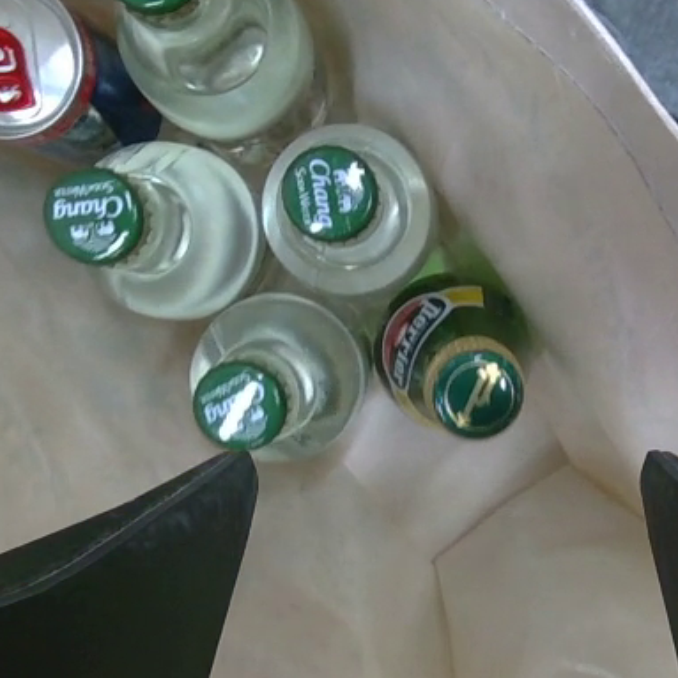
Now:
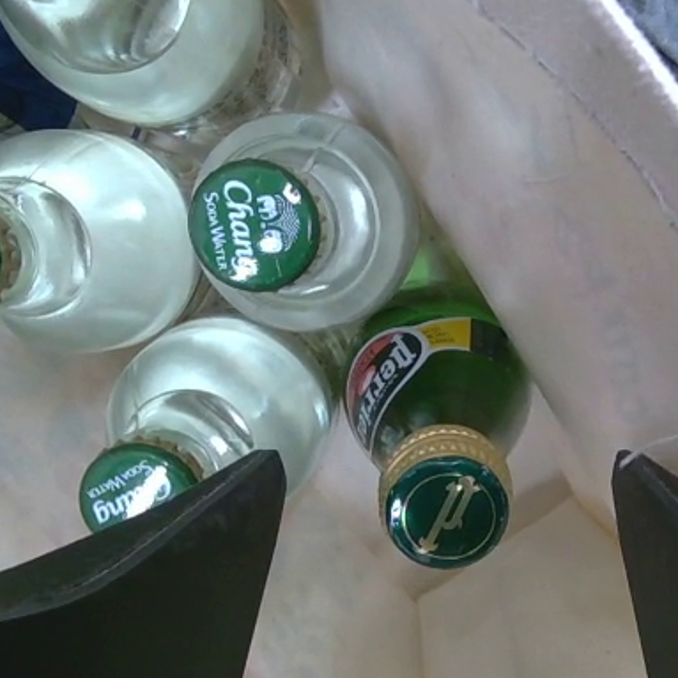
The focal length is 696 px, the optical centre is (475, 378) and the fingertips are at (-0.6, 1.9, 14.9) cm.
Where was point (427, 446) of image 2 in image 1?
[461, 346]
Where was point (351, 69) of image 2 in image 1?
[379, 96]
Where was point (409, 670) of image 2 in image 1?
[431, 612]
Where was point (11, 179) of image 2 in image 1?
[141, 169]
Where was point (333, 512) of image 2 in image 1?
[359, 482]
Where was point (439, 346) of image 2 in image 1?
[459, 302]
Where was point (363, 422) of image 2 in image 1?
[400, 364]
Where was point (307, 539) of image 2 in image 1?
[341, 499]
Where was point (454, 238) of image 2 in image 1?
[467, 221]
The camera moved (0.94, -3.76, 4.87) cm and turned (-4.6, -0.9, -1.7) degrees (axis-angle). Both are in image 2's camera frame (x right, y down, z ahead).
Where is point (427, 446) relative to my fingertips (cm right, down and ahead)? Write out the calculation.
Same point in image 1: (461, 346)
Lens distortion: small
With the camera's turn undone = (461, 346) rotated by (4.6, 0.9, 1.7) degrees = (474, 289)
Parallax in y = 289 - 446 = -157 px
Pixels from centre = 289 - 378 = -89 px
Depth = (focal length * move down - pixels from centre * move ahead) / parallax = (696 * (-3.76) - (-89) * 4.87) / (-157) = (-2616.96 - (-433.43)) / (-157) = -2183.53 / (-157) = 13.9 cm
Right of the camera = (x - centre x) * depth / focal length = (427 - 475) * 13.9 / 696 = -1.0 cm
Down from the camera = (y - centre y) * depth / focal length = (446 - 378) * 13.9 / 696 = 1.4 cm
From the fingertips = (right, down, depth) - fingertips = (-1.0, 1.4, 13.9) - (-0.6, 1.9, 14.9) = (-0.4, -0.5, -1.0) cm
Would the fingertips close on that exact spot? maybe
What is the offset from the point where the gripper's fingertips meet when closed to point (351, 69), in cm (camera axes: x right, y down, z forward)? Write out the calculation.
Same point in image 1: (379, 96)
Lens distortion: small
With the camera's turn undone = (379, 96) rotated by (4.6, 0.9, 1.7) degrees = (396, 27)
Parallax in x = 396 - 351 = 45 px
Pixels from centre = 396 - 475 = -79 px
Depth = (focal length * move right - pixels from centre * move ahead) / parallax = (696 * 0.94 - (-79) * 4.87) / 45 = (654.24 - (-384.73)) / 45 = 1038.97 / 45 = 23.1 cm
Right of the camera = (x - centre x) * depth / focal length = (351 - 475) * 23.1 / 696 = -4.1 cm
Down from the camera = (y - centre y) * depth / focal length = (69 - 378) * 23.1 / 696 = -10.3 cm
From the fingertips = (right, down, depth) - fingertips = (-4.1, -10.3, 23.1) - (-0.6, 1.9, 14.9) = (-3.5, -12.2, 8.2) cm
Would the fingertips close on that exact spot? no
